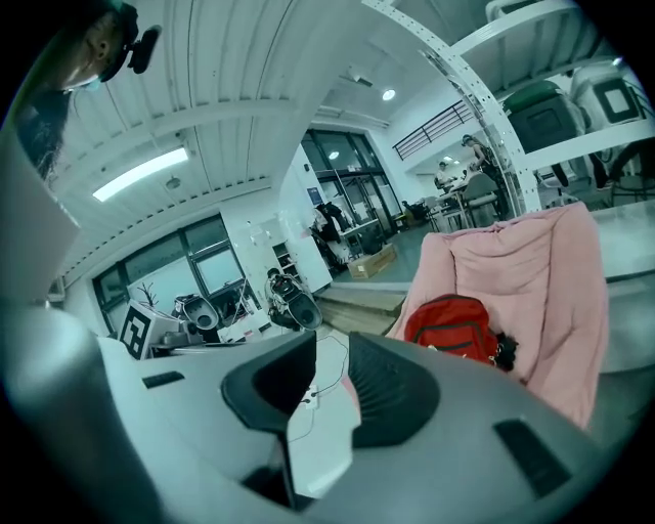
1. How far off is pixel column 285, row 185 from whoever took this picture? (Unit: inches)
Looks like 126.4 in.
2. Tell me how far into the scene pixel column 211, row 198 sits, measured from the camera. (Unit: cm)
I'd estimate 240.9 cm.
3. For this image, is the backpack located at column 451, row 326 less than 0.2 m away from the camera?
no
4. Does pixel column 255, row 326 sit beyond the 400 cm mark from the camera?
no
